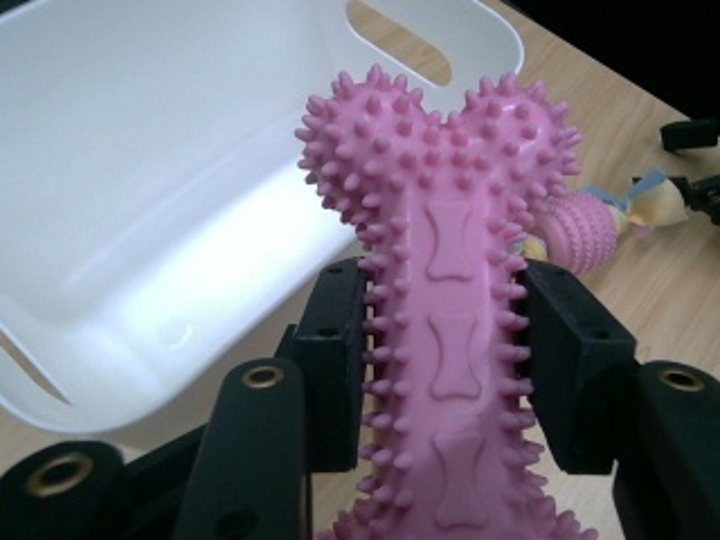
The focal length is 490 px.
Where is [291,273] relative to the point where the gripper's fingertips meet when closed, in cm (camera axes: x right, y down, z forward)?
(-6.3, -0.5, 21.7)

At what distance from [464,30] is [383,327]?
22.5 cm

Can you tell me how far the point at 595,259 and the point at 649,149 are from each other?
0.544 ft

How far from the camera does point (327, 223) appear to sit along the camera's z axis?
349 mm

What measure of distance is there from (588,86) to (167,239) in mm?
379

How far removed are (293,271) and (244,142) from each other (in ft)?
0.352

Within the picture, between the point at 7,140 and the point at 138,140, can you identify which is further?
the point at 138,140

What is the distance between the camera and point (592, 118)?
0.413 meters

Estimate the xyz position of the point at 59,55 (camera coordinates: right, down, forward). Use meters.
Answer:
(-0.144, -0.104, 0.244)

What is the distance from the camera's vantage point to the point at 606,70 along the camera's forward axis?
441 millimetres

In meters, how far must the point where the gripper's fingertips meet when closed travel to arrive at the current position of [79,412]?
0.162

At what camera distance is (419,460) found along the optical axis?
73 millimetres

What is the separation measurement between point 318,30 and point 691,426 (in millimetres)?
335

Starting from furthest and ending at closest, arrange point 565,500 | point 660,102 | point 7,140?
point 660,102 > point 565,500 > point 7,140

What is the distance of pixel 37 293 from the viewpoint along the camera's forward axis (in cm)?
29.6

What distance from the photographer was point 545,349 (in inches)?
3.22

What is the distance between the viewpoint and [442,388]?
0.077 metres

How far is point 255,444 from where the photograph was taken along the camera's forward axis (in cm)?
5.8

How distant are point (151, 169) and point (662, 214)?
337 millimetres

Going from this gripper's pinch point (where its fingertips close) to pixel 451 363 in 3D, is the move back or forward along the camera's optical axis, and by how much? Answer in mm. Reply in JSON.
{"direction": "back", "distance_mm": 34}

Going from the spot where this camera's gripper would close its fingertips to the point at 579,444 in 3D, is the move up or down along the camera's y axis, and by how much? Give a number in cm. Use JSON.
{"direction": "down", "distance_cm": 2.0}

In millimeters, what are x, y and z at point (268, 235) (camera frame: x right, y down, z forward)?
(-62, -24, 342)

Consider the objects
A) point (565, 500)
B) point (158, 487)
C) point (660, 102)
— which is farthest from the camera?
point (660, 102)

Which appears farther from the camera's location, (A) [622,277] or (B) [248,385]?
(A) [622,277]

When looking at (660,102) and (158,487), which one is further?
(660,102)

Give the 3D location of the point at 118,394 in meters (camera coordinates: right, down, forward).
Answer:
(-0.132, 0.069, 0.276)

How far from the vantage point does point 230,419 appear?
0.206ft
